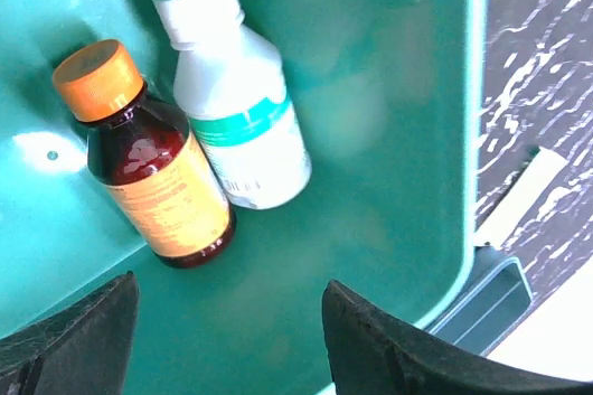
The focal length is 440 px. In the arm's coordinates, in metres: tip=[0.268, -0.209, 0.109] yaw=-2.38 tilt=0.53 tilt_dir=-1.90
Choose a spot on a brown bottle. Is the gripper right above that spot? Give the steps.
Brown bottle: at (157, 179)
Where the gripper would land: (176, 218)
Offset right in the image ≈ -0.007 m
Offset up in the image ≈ 0.020 m
Image right, in the arm's axes = (cos(yaw), sin(yaw)) = (cos(-2.38), sin(-2.38)) = (-0.724, -0.690)
Image up, in the arm's axes = (-sin(yaw), cos(yaw)) = (0.690, -0.724)
Move = offset right × image right + offset up × image up = -0.007 × (-0.724, -0.690) + 0.020 × (0.690, -0.724) = (0.019, -0.010) m
Target = tip + move = (0.268, -0.209) + (0.019, -0.010) = (0.287, -0.219) m
Length of the move = √(0.019² + (-0.010)²) = 0.021 m
Lined up (within 0.02 m)? 0.021 ≥ 0.02, so no
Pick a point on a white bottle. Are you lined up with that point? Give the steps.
White bottle: at (235, 106)
Where the gripper would land: (176, 218)
Offset right in the image ≈ 0.027 m
Offset up in the image ≈ 0.043 m
Image right, in the arm's axes = (cos(yaw), sin(yaw)) = (cos(-2.38), sin(-2.38)) = (-0.724, -0.690)
Image up, in the arm's axes = (-sin(yaw), cos(yaw)) = (0.690, -0.724)
Move = offset right × image right + offset up × image up = 0.027 × (-0.724, -0.690) + 0.043 × (0.690, -0.724) = (0.010, -0.050) m
Target = tip + move = (0.268, -0.209) + (0.010, -0.050) = (0.278, -0.259) m
Length of the move = √(0.010² + (-0.050)²) = 0.051 m
Lined up (within 0.02 m)? 0.051 ≥ 0.02, so no
